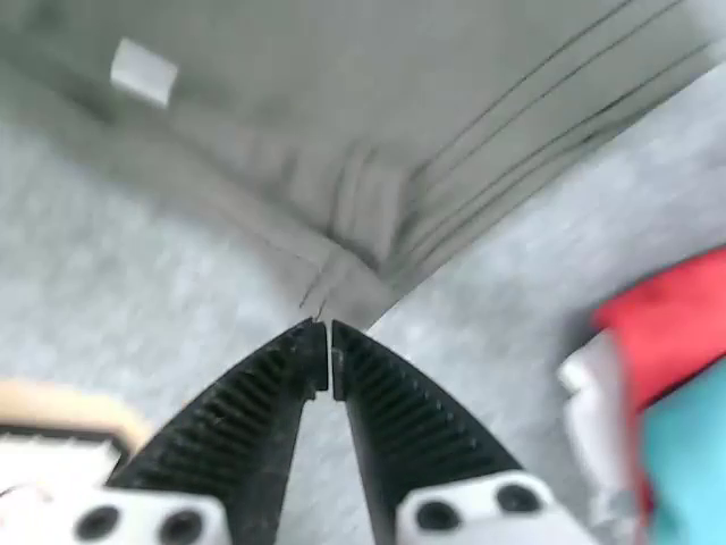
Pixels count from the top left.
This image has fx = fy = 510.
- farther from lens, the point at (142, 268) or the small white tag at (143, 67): the point at (142, 268)
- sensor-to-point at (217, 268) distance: 7.5 inches
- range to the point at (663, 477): 5.6 inches
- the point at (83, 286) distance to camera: 7.7 inches
